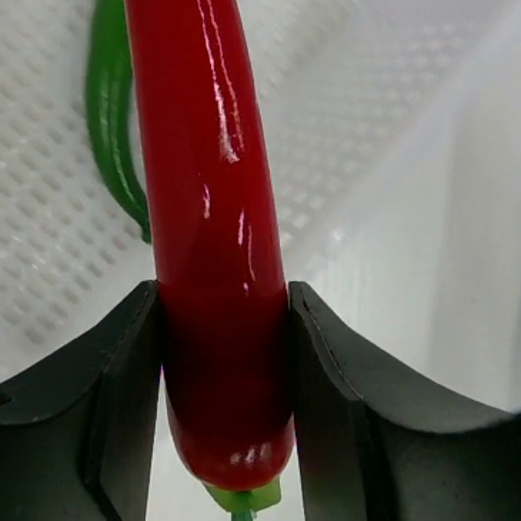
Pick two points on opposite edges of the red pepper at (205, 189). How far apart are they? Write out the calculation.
Physical span ~ 2.8 cm
Edges: (148, 196), (270, 183)
Apparent span = sqrt((270 - 148)**2 + (196 - 183)**2) = 123 px
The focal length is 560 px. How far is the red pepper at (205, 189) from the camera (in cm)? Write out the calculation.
Depth = focal length * physical span / apparent span = 560 * 2.8 / 123 = 12.7 cm
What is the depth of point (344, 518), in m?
0.074
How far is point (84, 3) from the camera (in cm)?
28.3
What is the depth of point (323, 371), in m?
0.090
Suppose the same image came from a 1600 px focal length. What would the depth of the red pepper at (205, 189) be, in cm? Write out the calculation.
Depth = focal length * physical span / apparent span = 1600 * 2.8 / 123 = 36.4 cm
